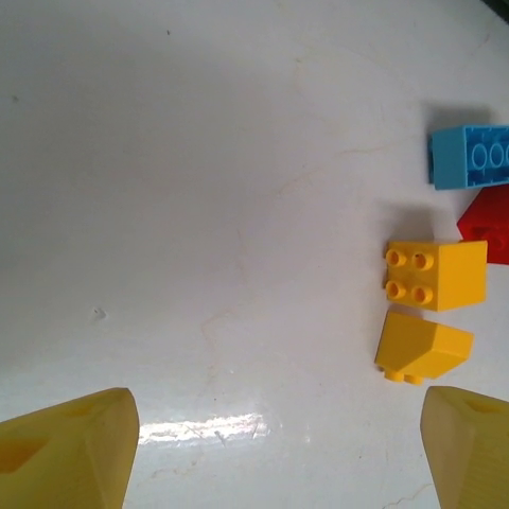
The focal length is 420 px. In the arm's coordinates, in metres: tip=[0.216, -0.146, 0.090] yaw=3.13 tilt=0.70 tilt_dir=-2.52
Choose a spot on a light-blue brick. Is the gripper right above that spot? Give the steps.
Light-blue brick: pixel (480, 156)
Spot straight below the gripper: (165, 339)
Error right in the image: about 0.165 m
Error up in the image: about 0.078 m
Image right, in the arm's axes = (cos(yaw), sin(yaw)) = (cos(3.13), sin(3.13)) = (-1.000, 0.012)
Image up, in the arm's axes = (-sin(yaw), cos(yaw)) = (-0.012, -1.000)
Move = error right * image right + error up * image up = 0.165 * (-1.000, 0.012) + 0.078 * (-0.012, -1.000) = (-0.166, -0.076) m
Target = tip + move = (0.216, -0.146) + (-0.166, -0.076) = (0.050, -0.222) m
Length of the move = sqrt((-0.166)^2 + (-0.076)^2) = 0.183 m
Lined up (within 0.02 m)? 0.183 >= 0.02, so no
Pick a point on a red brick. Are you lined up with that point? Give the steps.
Red brick: pixel (505, 222)
Spot straight below the gripper: (165, 339)
Error right in the image: about 0.177 m
Error up in the image: about 0.043 m
Image right, in the arm's axes = (cos(yaw), sin(yaw)) = (cos(3.13), sin(3.13)) = (-1.000, 0.012)
Image up, in the arm's axes = (-sin(yaw), cos(yaw)) = (-0.012, -1.000)
Move = error right * image right + error up * image up = 0.177 * (-1.000, 0.012) + 0.043 * (-0.012, -1.000) = (-0.178, -0.041) m
Target = tip + move = (0.216, -0.146) + (-0.178, -0.041) = (0.038, -0.187) m
Length of the move = sqrt((-0.178)^2 + (-0.041)^2) = 0.183 m
Lined up (within 0.02 m)? 0.183 >= 0.02, so no
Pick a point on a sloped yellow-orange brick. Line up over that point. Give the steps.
Sloped yellow-orange brick: pixel (422, 346)
Spot straight below the gripper: (165, 339)
Error right in the image: about 0.114 m
Error up in the image: about -0.015 m
Image right, in the arm's axes = (cos(yaw), sin(yaw)) = (cos(3.13), sin(3.13)) = (-1.000, 0.012)
Image up, in the arm's axes = (-sin(yaw), cos(yaw)) = (-0.012, -1.000)
Move = error right * image right + error up * image up = 0.114 * (-1.000, 0.012) + (-0.015) * (-0.012, -1.000) = (-0.114, 0.016) m
Target = tip + move = (0.216, -0.146) + (-0.114, 0.016) = (0.102, -0.130) m
Length of the move = sqrt((-0.114)^2 + 0.016^2) = 0.115 m
Lined up before moving (within 0.02 m)? 0.115 >= 0.02, so no
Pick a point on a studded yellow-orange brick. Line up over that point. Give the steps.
Studded yellow-orange brick: pixel (438, 274)
Spot straight below the gripper: (165, 339)
Error right in the image: about 0.117 m
Error up in the image: about 0.019 m
Image right, in the arm's axes = (cos(yaw), sin(yaw)) = (cos(3.13), sin(3.13)) = (-1.000, 0.012)
Image up, in the arm's axes = (-sin(yaw), cos(yaw)) = (-0.012, -1.000)
Move = error right * image right + error up * image up = 0.117 * (-1.000, 0.012) + 0.019 * (-0.012, -1.000) = (-0.117, -0.018) m
Target = tip + move = (0.216, -0.146) + (-0.117, -0.018) = (0.099, -0.164) m
Length of the move = sqrt((-0.117)^2 + (-0.018)^2) = 0.118 m
Lined up before moving (within 0.02 m)? 0.118 >= 0.02, so no
